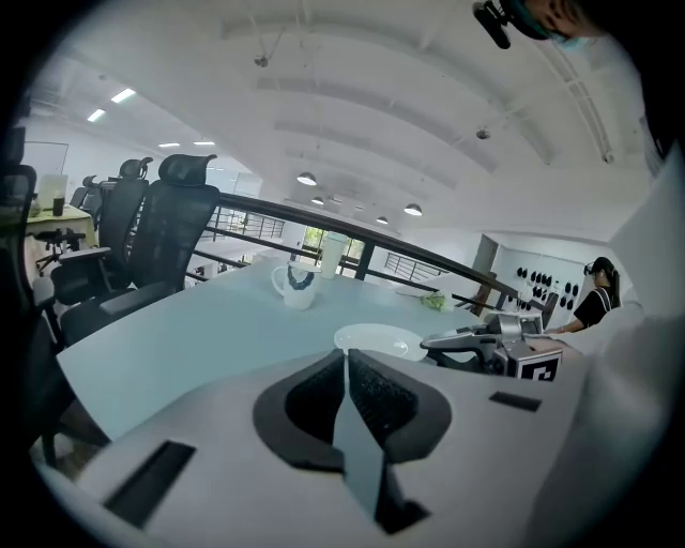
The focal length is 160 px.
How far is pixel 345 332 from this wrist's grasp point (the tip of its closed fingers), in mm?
193

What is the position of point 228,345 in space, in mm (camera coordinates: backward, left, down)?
(-182, 157, 99)

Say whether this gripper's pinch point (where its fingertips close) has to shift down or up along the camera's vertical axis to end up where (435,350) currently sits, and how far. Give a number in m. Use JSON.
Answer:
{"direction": "down", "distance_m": 0.058}

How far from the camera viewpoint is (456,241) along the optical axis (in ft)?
13.342

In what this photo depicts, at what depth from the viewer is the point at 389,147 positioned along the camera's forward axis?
3.408 meters

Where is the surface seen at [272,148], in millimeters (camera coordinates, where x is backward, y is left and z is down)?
(-3872, 2109, -3691)

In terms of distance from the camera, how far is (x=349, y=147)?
3.764 m

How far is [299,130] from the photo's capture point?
11.091 feet

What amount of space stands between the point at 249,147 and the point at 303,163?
191.1cm

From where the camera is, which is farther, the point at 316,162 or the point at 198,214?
the point at 316,162

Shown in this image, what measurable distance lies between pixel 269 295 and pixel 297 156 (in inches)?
225.44

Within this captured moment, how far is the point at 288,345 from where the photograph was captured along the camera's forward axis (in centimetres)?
22.9

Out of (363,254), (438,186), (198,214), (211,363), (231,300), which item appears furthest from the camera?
(438,186)

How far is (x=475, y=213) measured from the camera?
127.24 inches

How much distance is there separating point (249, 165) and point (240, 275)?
5032 millimetres

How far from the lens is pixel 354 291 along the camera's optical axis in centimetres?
59.8

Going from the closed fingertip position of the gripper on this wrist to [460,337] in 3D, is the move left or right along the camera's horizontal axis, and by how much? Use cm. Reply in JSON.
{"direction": "right", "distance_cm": 15.1}

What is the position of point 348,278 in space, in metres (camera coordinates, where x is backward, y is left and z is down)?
(-0.768, -0.023, 0.031)

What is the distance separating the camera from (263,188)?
482.7 cm

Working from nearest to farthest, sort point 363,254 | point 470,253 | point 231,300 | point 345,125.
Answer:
point 231,300 < point 363,254 < point 345,125 < point 470,253

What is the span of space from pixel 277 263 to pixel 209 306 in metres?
0.435

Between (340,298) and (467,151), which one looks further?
(467,151)

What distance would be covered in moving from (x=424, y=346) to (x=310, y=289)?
231 mm

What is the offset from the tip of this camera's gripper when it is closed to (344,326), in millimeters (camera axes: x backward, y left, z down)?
(-223, 7, 63)

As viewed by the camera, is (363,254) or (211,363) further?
(363,254)

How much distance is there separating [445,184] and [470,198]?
3.004 feet

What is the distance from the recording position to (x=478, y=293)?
8.828ft
